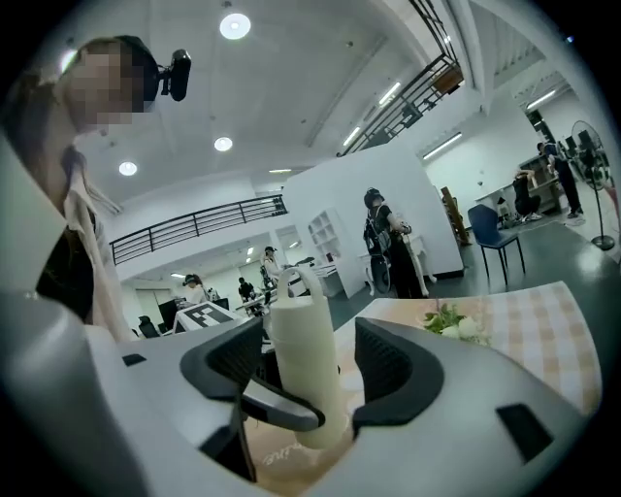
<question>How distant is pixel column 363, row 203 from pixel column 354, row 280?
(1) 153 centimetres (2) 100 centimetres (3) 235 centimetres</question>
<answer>(1)</answer>
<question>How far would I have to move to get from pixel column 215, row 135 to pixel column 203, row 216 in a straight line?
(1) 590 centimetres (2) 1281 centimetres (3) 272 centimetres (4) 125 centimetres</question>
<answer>(3)</answer>
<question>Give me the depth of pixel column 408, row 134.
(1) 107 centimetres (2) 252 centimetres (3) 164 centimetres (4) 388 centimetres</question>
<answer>(2)</answer>
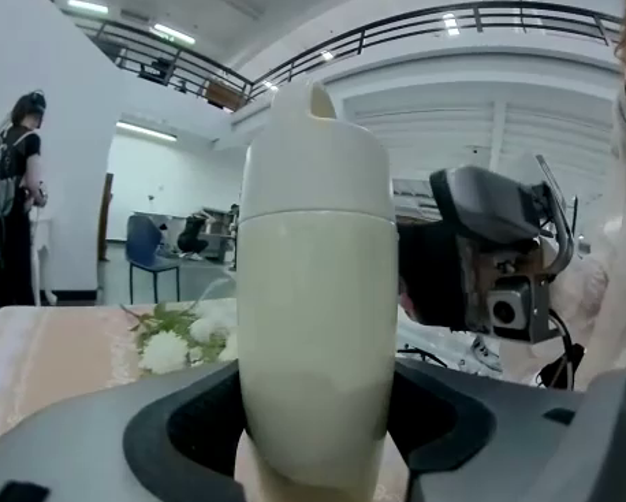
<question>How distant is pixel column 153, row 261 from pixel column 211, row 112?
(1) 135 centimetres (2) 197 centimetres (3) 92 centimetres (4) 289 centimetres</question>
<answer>(4)</answer>
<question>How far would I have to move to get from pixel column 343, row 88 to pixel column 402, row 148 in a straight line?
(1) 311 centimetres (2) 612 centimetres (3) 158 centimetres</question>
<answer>(3)</answer>
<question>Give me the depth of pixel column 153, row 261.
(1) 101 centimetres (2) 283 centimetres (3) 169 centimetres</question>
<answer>(3)</answer>
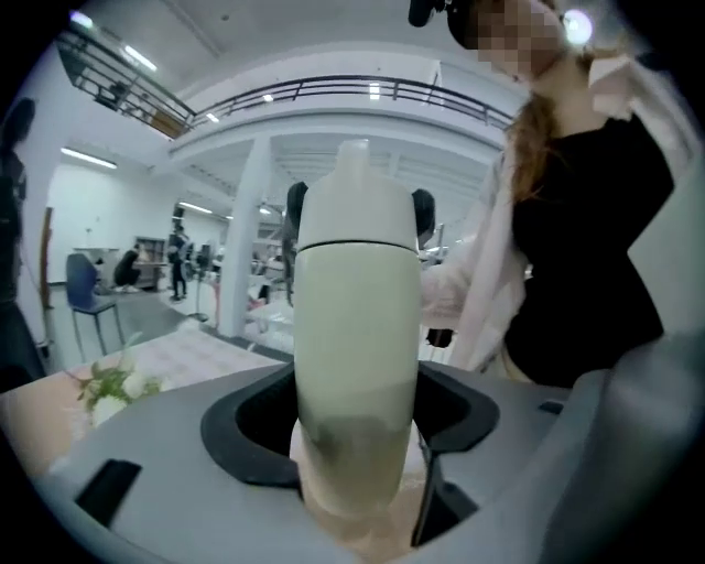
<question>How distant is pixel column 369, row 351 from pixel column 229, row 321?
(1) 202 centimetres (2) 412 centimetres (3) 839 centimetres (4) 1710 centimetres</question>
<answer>(1)</answer>
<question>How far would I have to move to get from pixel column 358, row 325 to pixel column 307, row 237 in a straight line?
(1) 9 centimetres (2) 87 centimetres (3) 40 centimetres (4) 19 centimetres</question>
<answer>(1)</answer>
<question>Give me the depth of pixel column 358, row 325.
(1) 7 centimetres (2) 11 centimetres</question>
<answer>(2)</answer>
